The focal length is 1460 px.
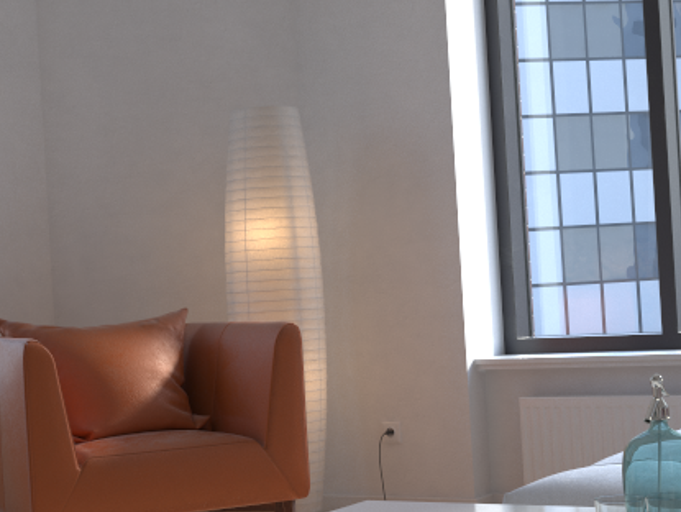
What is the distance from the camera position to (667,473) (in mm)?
2389

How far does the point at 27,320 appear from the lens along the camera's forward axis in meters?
5.27

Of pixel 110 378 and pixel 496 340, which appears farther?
pixel 496 340

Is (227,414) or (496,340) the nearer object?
(227,414)

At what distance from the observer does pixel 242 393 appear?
449cm

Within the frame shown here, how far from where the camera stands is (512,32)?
18.8 ft

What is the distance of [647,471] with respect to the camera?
7.87ft

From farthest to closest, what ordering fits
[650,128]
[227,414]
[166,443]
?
[650,128] > [227,414] > [166,443]

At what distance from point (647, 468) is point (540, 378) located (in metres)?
2.95

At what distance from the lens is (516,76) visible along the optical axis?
5.72 metres

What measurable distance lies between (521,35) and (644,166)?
2.36 ft

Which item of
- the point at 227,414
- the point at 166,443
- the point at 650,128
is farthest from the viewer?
the point at 650,128

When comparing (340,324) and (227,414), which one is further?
(340,324)

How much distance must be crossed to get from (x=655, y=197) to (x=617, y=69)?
536mm

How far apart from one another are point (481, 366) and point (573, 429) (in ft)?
1.38

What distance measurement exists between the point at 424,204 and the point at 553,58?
0.80m

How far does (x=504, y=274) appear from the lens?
5.61m

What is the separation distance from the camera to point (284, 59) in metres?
5.67

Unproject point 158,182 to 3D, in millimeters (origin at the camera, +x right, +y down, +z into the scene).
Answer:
(-694, -277, 5524)

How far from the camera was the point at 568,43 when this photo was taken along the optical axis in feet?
18.4

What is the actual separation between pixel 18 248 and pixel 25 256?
0.04m

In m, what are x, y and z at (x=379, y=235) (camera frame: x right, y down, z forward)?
(0.15, -0.08, 5.50)

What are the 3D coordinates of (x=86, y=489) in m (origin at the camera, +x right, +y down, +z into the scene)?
(-0.72, 0.66, 4.08)
